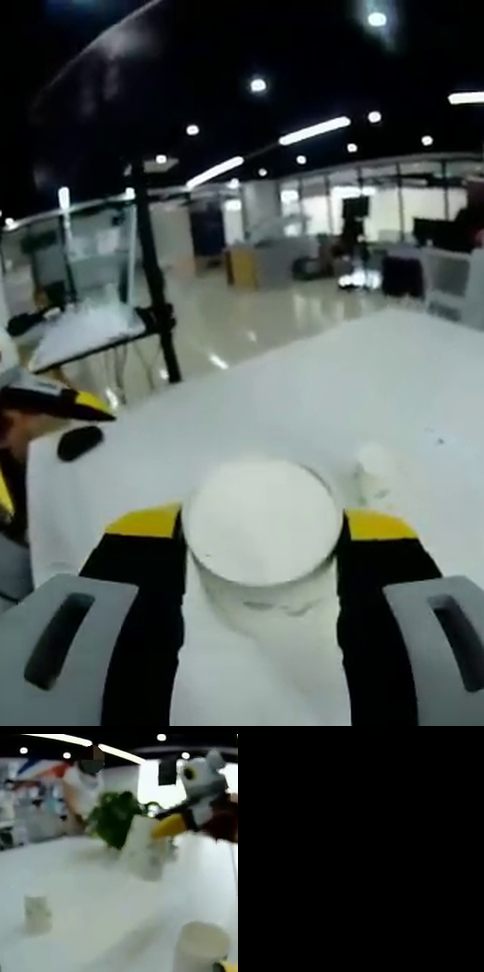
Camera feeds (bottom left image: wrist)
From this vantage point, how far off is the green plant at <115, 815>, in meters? 0.790 m
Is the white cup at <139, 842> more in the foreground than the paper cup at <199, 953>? no
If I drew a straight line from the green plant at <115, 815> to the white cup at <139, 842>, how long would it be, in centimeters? 54.3 cm
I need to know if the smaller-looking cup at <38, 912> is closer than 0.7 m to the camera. yes
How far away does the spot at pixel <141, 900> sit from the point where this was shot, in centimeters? 53.0 cm
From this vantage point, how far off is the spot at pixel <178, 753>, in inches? 186.5 in
